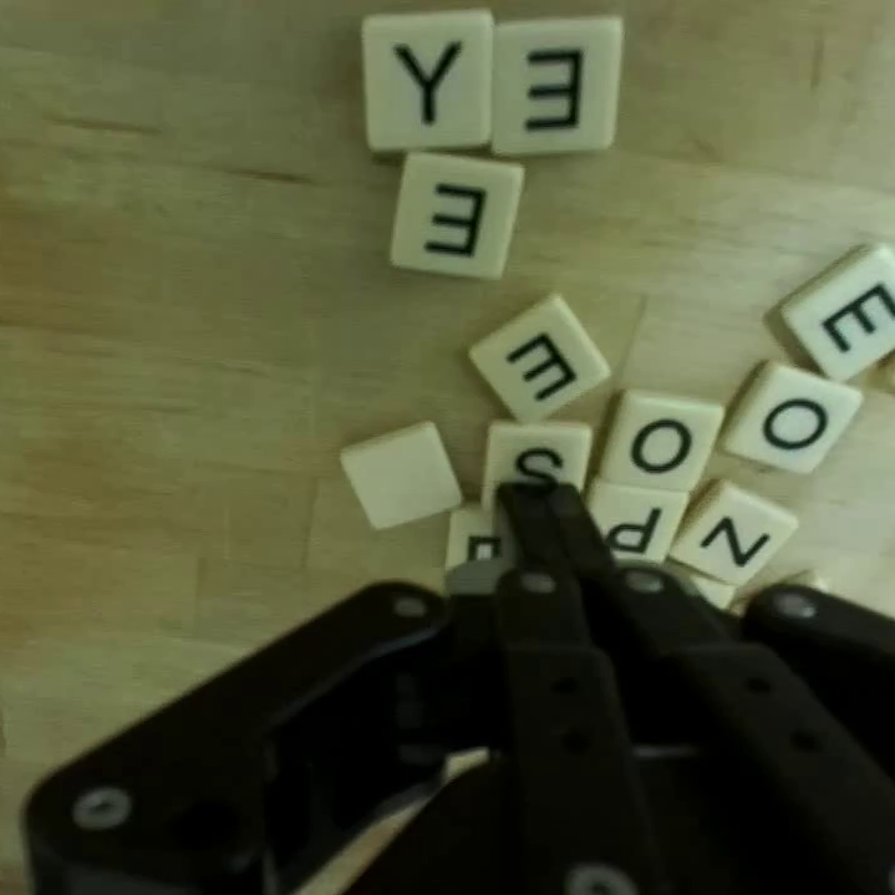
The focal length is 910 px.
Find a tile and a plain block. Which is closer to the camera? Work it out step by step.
Tile: at (457, 191), depth ≈ 14.3 cm
Plain block: at (396, 464), depth ≈ 17.1 cm
Compare the depths: 14.3 < 17.1
Answer: tile
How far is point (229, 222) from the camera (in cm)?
15.0
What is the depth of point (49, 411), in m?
0.169
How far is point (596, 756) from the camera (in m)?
0.085
